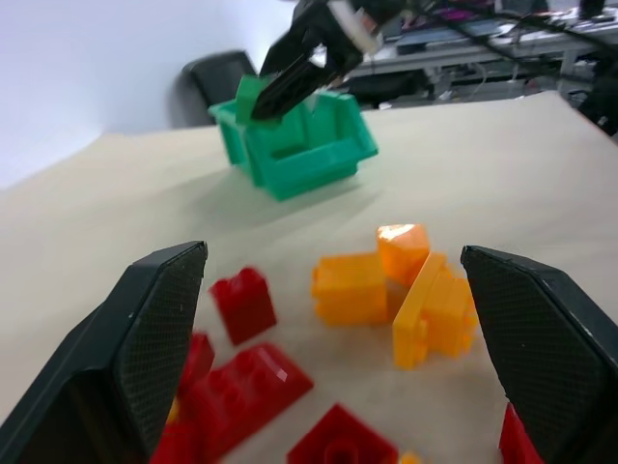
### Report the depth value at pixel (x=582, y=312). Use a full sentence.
In camera coordinates, pixel (x=582, y=312) has a depth of 65 mm.

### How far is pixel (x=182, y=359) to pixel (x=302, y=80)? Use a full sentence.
The distance separating pixel (x=182, y=359) and pixel (x=302, y=80) is roughly 262 mm.

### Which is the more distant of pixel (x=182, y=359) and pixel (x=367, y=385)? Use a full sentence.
Given pixel (x=182, y=359) and pixel (x=367, y=385), the farther one from the lens is pixel (x=367, y=385).

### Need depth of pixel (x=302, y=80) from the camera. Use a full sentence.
The camera is separated from pixel (x=302, y=80) by 297 mm.

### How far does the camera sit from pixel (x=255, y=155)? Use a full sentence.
The camera's distance to pixel (x=255, y=155) comes out to 369 mm.

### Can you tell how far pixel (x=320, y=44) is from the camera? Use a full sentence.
Pixel (x=320, y=44) has a depth from the camera of 279 mm.

